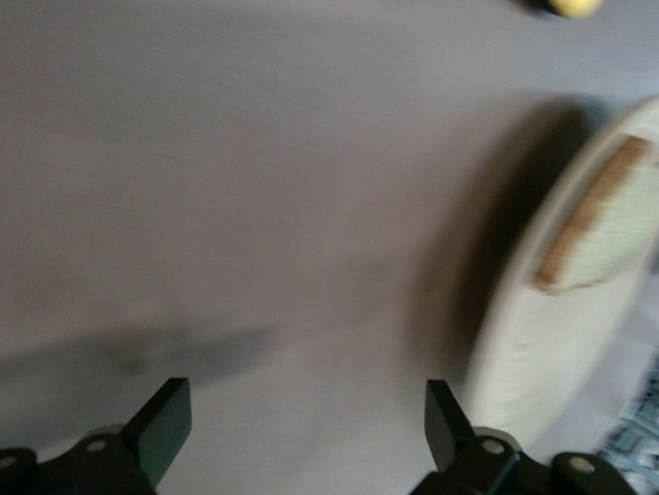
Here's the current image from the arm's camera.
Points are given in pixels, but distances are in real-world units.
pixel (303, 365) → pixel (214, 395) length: 0.045 m.
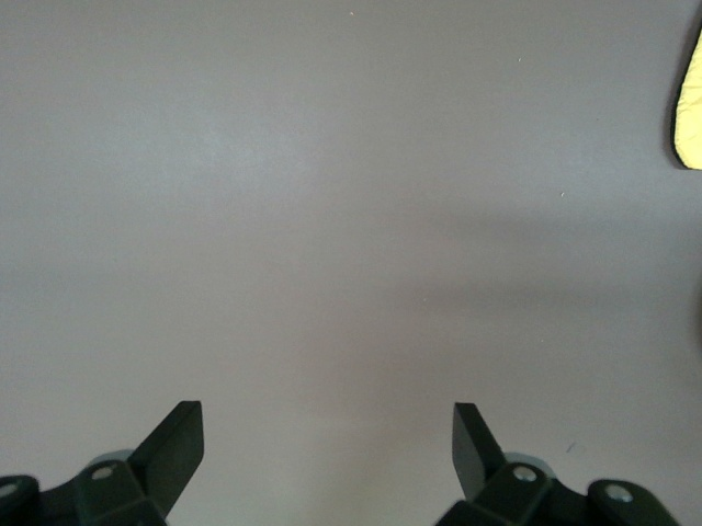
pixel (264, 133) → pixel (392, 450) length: 0.495 m.
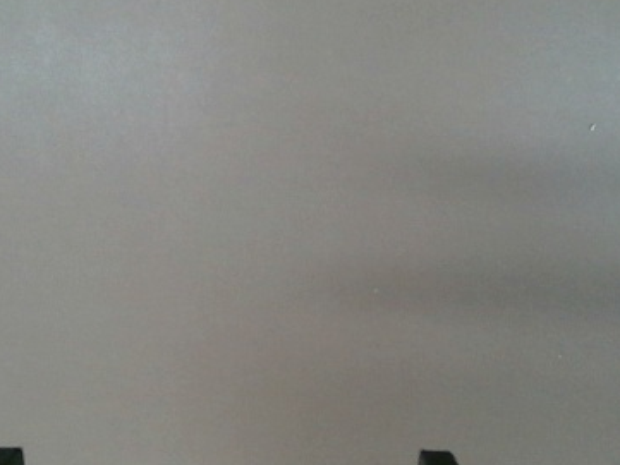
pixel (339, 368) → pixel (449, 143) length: 0.223 m.
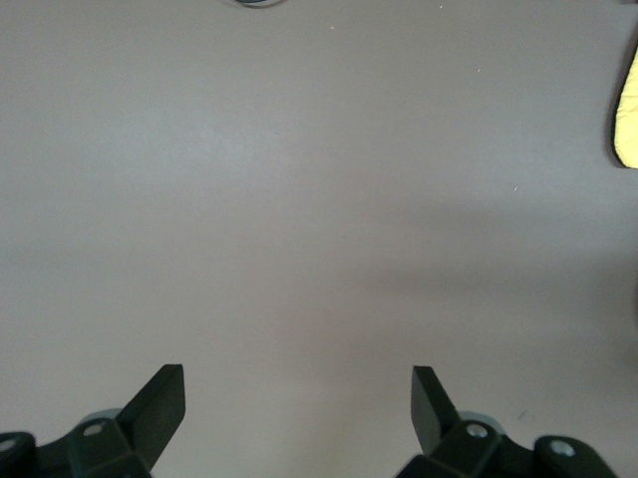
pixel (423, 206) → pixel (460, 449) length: 0.514 m.
